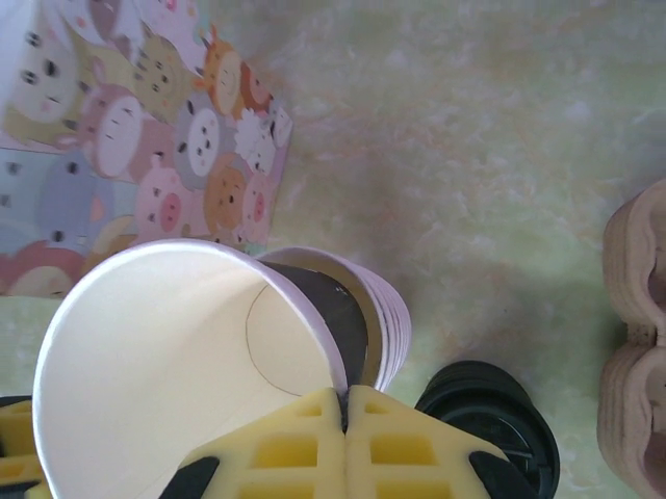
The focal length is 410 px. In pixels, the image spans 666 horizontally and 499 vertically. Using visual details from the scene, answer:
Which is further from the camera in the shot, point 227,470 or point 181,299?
point 181,299

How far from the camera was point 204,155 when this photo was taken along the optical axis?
1.007 feet

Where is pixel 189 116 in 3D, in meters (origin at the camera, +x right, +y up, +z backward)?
(-0.104, 0.095, -0.286)

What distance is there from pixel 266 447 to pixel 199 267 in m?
0.07

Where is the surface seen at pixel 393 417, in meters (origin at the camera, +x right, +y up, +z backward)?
(0.011, -0.031, -0.075)

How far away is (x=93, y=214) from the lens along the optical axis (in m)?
0.22

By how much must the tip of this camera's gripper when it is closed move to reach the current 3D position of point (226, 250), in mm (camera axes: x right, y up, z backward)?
(-28, 37, -3)

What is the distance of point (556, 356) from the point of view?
0.34 meters

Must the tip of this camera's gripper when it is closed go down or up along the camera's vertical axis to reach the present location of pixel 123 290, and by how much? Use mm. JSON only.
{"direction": "up", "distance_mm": 25}

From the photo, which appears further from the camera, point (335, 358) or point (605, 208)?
point (605, 208)

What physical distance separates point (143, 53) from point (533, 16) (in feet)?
1.20

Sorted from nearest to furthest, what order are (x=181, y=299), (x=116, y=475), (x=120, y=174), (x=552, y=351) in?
(x=116, y=475) < (x=181, y=299) < (x=120, y=174) < (x=552, y=351)

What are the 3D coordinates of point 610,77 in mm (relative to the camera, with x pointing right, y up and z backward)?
(252, 159, -368)

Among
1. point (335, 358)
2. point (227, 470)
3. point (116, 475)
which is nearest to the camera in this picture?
point (227, 470)

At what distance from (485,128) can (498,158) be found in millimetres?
34

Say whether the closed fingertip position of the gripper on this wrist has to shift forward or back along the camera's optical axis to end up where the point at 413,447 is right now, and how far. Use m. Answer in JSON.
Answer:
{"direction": "back", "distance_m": 0.022}

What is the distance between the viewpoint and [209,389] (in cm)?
15.9

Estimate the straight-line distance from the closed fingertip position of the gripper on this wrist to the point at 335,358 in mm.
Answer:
13

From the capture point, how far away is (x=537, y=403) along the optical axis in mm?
337

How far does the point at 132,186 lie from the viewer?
0.806ft

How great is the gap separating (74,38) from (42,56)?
2.1 centimetres

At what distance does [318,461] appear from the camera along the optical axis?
2.45 inches

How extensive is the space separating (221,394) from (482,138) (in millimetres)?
337

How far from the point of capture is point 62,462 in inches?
4.28

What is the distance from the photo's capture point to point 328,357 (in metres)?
0.09

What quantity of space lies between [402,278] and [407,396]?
0.11 m
